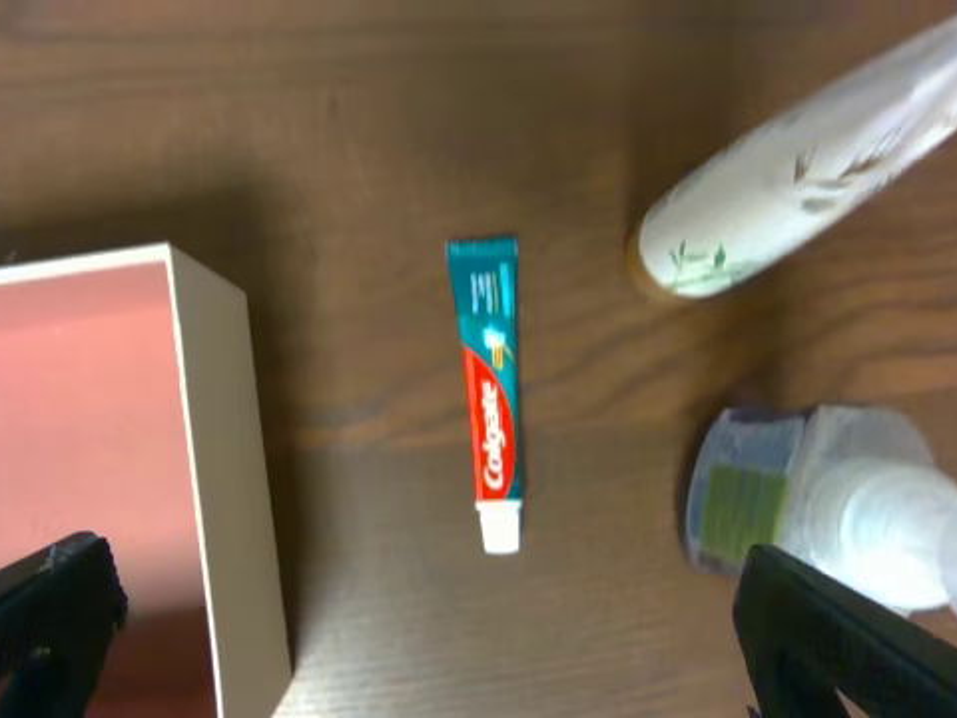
if the gripper stays where it is, does the white leaf-printed tube at pixel (822, 148) have to go left to line up with it? Format: JSON
Answer:
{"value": true}
Imagine sliding the white leaf-printed tube at pixel (822, 148) to where the toothpaste tube at pixel (491, 389) is: how far left/right, up/down and forward/back does it go, by the camera's axes? Use mm. Use signs: + is right and down and forward. Format: JSON
Answer:
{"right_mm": -65, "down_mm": 66, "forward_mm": 140}
